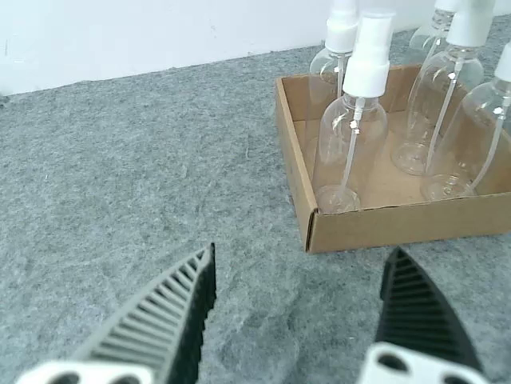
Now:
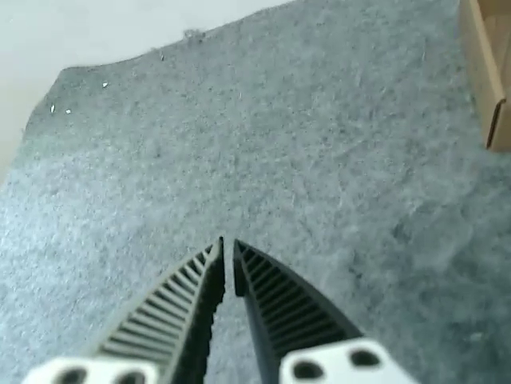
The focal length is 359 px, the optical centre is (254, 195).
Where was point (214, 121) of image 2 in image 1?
[5, 208]
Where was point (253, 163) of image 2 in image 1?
[52, 267]
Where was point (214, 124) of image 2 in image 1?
[5, 212]
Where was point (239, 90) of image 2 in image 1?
[44, 170]
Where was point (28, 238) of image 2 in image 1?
out of view
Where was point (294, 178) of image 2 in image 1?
[105, 288]
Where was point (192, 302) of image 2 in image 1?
on the gripper
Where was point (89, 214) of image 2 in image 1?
out of view
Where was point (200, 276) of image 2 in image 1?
on the gripper
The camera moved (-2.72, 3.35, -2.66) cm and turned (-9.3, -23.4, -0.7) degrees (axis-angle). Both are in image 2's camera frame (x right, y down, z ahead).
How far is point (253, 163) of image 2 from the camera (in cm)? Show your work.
Match in image 1: (52, 267)
Lens distortion: small
With the camera's turn undone = (52, 267) rotated by (9.3, 23.4, 0.7) degrees = (218, 201)
Disparity in y = 201 − 163 = 38 px
Pixels from centre = 201 − 195 = 6 px
Depth = (focal length × move down − pixels from centre × move ahead) / disparity = (359 × 3.35 − 6 × (-2.66)) / 38 = (1202.65 − (-15.96)) / 38 = 1218.61 / 38 = 32.1 cm
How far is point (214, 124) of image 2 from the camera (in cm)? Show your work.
Match in image 1: (5, 212)
Lens distortion: small
With the camera's turn undone = (5, 212) rotated by (9.3, 23.4, 0.7) degrees = (182, 153)
Disparity in x = 182 − 214 = -32 px
Pixels from centre = 182 − 254 = -72 px
Depth = (focal length × move right − pixels from centre × move ahead) / disparity = (359 × (-2.72) − (-72) × (-2.66)) / (-32) = (-976.48 − 191.52) / (-32) = -1168 / (-32) = 36.5 cm
